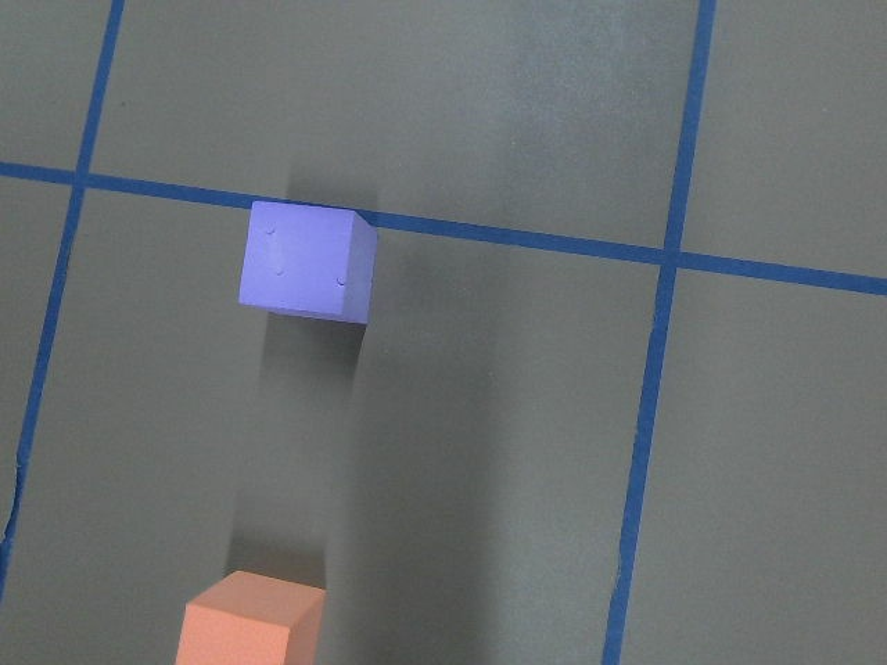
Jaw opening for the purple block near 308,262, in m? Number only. 0.079
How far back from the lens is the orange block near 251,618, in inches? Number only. 13.6
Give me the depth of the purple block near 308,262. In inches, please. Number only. 14.2
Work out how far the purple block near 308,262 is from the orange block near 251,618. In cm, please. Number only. 19.7
